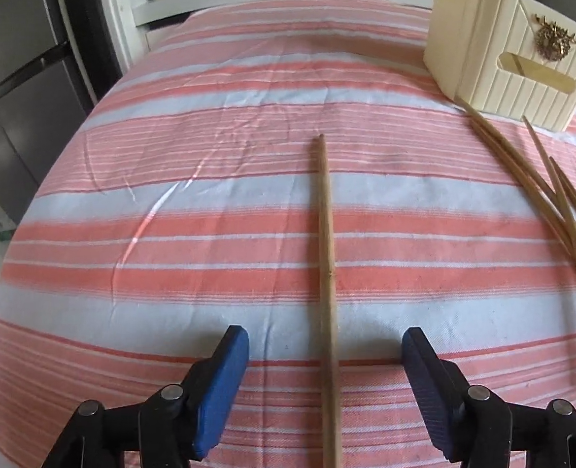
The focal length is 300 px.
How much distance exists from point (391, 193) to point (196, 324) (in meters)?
0.121

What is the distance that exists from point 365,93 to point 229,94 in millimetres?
113

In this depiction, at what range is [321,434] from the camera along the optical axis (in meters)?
0.094

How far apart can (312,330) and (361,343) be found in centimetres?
2.1

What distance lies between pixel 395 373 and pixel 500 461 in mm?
66

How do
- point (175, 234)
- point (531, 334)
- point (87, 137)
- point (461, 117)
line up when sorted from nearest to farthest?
point (531, 334) → point (175, 234) → point (461, 117) → point (87, 137)

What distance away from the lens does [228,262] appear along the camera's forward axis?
142mm

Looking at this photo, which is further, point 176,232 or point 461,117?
point 461,117

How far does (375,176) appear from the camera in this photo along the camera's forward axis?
0.558 ft

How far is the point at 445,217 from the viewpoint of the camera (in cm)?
14.9

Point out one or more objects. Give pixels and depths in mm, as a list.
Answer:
- cream holder (513,61): 170 mm
- chopstick (328,303): 126 mm

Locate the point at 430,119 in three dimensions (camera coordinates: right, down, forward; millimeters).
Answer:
(107, -91, 205)

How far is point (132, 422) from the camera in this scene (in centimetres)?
6.5

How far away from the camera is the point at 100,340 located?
4.77 inches

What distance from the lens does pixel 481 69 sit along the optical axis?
0.188 m

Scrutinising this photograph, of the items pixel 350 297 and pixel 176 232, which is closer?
pixel 350 297

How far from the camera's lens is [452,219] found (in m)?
0.148

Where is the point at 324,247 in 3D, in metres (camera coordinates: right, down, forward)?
(0.017, 0.006, 0.143)
